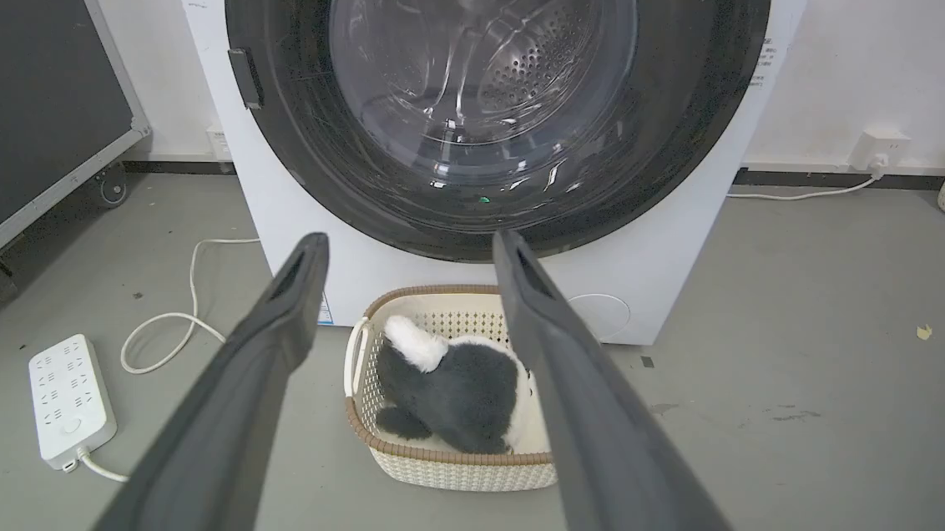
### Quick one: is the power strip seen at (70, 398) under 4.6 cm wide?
No.

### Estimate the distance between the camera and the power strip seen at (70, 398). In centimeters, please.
62.4 cm.

